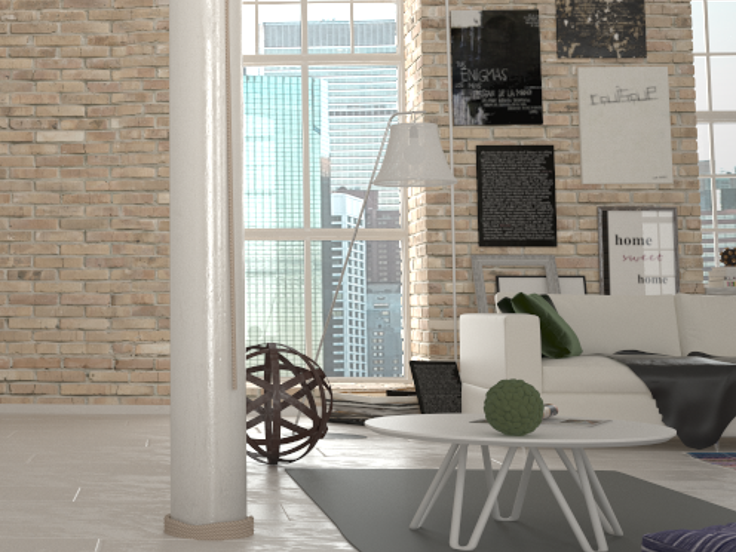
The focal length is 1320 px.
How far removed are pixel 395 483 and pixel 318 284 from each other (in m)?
4.27

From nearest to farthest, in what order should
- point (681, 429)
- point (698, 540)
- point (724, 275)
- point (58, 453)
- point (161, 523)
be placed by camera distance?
point (698, 540)
point (161, 523)
point (58, 453)
point (681, 429)
point (724, 275)

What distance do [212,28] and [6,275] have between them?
4.98 meters

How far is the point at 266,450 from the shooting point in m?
6.20

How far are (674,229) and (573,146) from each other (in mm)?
838

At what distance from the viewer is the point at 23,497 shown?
481cm

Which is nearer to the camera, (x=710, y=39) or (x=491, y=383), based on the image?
(x=491, y=383)

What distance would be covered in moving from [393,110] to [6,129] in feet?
9.29

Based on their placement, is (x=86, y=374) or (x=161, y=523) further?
(x=86, y=374)

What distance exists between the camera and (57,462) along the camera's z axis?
5.95m

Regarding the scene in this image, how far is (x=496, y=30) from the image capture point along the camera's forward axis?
9.16 metres

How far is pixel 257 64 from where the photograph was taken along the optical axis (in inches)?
379

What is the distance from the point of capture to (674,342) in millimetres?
7892

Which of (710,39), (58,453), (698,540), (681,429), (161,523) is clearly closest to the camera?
(698,540)

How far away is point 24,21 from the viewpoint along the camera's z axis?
8722mm

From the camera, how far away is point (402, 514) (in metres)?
4.66

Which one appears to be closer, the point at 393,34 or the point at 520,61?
the point at 520,61

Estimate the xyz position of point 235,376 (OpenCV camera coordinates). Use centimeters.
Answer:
(-41, 31, 412)

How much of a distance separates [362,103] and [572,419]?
5.52 m

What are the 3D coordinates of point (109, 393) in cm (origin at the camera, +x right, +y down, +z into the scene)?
(-171, 80, 875)

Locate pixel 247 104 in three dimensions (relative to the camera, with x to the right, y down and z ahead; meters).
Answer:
(-0.86, -1.24, 9.62)

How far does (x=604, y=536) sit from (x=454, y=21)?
17.7 ft

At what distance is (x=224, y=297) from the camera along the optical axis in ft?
13.6
